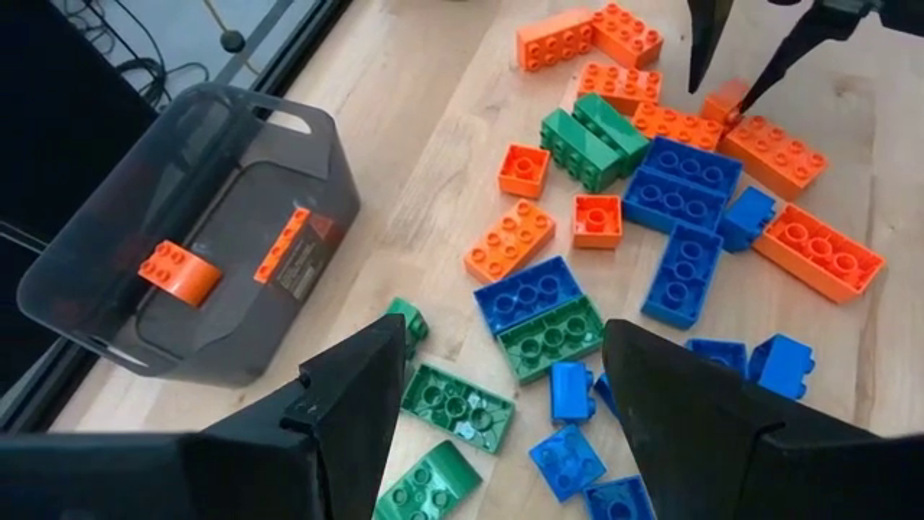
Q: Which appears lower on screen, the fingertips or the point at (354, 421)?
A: the point at (354, 421)
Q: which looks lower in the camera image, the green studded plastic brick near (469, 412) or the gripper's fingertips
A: the green studded plastic brick near (469, 412)
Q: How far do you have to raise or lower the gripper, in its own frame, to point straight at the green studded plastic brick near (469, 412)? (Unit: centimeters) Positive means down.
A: 13
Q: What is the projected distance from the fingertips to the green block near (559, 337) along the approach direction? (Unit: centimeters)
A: 17
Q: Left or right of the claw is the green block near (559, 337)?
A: right
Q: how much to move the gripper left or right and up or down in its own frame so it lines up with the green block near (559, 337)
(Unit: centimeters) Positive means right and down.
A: (5, 9)
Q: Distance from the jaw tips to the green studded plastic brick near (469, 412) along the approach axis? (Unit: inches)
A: 6
